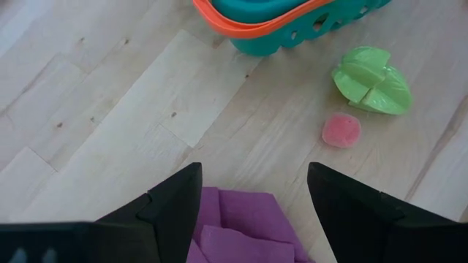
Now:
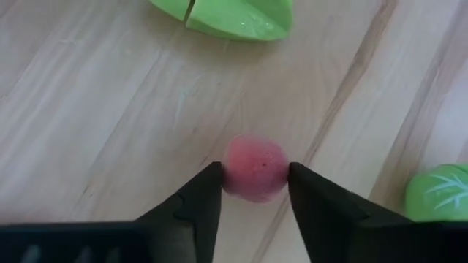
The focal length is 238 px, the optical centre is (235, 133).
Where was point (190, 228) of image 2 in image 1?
on the gripper
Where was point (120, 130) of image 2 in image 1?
[313, 152]
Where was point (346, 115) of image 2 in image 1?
[443, 159]
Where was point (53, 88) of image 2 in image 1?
[284, 129]
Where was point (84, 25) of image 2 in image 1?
[299, 102]
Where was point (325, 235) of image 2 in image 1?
on the gripper
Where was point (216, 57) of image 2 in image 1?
[362, 120]
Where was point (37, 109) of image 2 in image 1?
[276, 139]
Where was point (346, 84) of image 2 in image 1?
[442, 140]
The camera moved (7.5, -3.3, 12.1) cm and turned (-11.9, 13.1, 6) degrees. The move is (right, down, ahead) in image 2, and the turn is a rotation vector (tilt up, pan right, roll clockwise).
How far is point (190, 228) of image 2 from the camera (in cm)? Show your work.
Same point in image 1: it moves with the camera, so can't triangulate
Depth ≈ 5.7 cm
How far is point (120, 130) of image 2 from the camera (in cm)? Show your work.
Same point in image 1: (313, 152)
Lens distortion: small
Corrected for the turn = (313, 152) rotated by (11.9, -13.1, -6) degrees = (255, 97)
Disparity in x = 255 - 120 = 135 px
Pixels from centre = 255 - 235 = 20 px
Depth = (focal length × move right - pixels from centre × move ahead) / disparity = (238 × 7.5 - 20 × 12.1) / 135 = (1785 - 242) / 135 = 1543 / 135 = 11.4 cm
